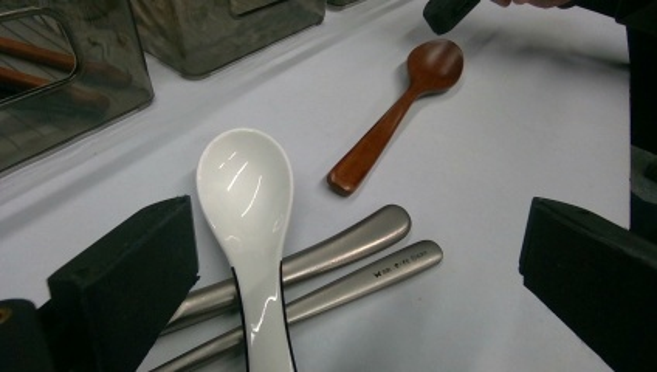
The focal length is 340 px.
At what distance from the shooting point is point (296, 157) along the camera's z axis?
18.7 cm

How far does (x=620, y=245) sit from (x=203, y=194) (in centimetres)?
13.6

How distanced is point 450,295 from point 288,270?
71 millimetres

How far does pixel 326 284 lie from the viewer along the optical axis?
139 mm

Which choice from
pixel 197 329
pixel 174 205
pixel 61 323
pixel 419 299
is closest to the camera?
pixel 61 323

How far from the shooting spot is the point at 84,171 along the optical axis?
15.9cm

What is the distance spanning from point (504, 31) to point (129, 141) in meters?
0.368

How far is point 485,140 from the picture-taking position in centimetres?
22.4

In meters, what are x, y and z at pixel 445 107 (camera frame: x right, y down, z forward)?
(0.084, -0.057, 0.242)

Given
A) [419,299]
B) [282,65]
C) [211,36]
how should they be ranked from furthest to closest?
[282,65] > [211,36] > [419,299]

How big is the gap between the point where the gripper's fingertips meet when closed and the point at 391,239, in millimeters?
49

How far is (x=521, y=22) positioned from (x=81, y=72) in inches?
16.63

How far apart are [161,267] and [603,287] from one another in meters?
0.088

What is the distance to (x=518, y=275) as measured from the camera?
0.521 feet

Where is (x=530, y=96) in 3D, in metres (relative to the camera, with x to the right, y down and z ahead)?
(0.164, -0.073, 0.271)

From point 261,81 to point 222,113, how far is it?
4.3 centimetres

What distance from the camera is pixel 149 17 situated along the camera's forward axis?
0.653ft

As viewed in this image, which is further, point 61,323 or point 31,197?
point 31,197

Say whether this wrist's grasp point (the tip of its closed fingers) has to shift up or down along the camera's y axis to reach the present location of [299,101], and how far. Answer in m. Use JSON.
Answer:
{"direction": "up", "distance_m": 0.063}

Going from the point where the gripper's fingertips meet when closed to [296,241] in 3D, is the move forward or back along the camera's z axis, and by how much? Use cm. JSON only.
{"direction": "forward", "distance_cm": 3.9}

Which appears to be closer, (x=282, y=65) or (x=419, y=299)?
(x=419, y=299)

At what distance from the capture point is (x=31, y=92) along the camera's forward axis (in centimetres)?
14.4

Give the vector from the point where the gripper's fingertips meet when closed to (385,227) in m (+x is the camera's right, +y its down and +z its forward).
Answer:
(0.017, 0.012, 0.045)

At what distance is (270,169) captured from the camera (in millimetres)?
158

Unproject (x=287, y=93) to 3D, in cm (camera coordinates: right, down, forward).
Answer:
(-2.7, -6.1, 22.3)

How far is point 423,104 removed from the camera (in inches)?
9.46

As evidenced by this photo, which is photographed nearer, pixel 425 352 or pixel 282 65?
pixel 425 352
